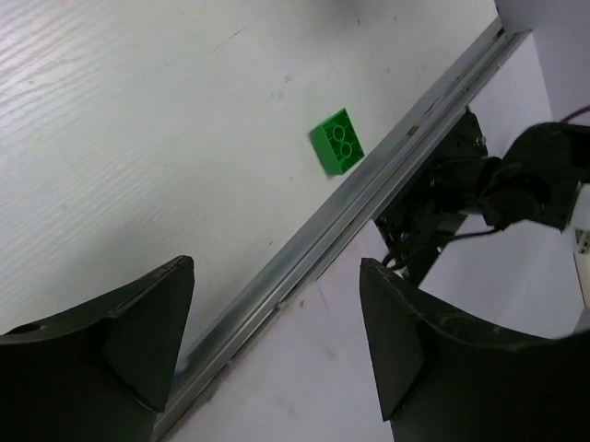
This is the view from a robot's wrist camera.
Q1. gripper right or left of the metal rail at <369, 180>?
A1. left

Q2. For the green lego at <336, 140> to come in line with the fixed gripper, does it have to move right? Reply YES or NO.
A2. NO

